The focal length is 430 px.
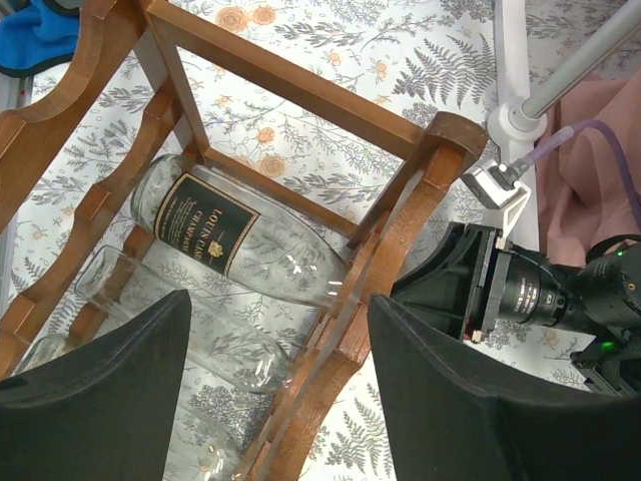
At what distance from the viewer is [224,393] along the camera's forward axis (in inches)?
17.02

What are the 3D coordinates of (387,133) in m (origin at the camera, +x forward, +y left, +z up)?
(0.240, -0.036, 0.058)

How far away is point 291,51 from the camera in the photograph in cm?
53.1

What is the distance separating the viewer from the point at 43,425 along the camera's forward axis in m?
0.06

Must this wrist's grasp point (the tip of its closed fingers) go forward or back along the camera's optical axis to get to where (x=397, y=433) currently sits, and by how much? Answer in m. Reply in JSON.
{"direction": "back", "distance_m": 0.036}

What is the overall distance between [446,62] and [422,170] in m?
0.38

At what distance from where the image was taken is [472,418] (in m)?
0.07

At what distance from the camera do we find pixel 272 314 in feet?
1.50

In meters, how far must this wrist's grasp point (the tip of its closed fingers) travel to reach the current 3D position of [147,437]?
0.06

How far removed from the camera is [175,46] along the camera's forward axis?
10.82 inches

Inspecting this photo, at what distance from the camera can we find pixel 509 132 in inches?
19.81

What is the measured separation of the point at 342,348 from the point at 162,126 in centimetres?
22.7

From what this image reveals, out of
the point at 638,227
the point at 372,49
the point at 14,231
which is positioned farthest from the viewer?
the point at 372,49

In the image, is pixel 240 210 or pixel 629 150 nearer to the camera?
pixel 240 210

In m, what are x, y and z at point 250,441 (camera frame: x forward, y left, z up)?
(0.424, 0.070, -0.202)

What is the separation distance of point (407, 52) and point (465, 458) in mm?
551

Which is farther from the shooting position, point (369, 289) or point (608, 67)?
point (608, 67)

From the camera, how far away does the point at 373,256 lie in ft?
0.76

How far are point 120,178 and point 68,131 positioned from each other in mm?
84

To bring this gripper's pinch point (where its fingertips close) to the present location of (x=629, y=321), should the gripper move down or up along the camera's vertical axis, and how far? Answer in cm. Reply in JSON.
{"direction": "down", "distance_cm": 3.6}

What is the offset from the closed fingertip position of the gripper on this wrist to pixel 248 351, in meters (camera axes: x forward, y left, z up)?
(0.292, 0.061, -0.094)

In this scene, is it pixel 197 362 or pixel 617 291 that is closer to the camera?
pixel 617 291

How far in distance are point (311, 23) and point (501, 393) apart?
561mm

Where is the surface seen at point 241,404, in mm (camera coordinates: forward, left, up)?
(431, 80, -167)

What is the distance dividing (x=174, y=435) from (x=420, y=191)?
0.35 meters

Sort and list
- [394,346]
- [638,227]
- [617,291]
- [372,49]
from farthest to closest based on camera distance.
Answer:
[372,49] → [638,227] → [617,291] → [394,346]

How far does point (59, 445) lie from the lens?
60 mm
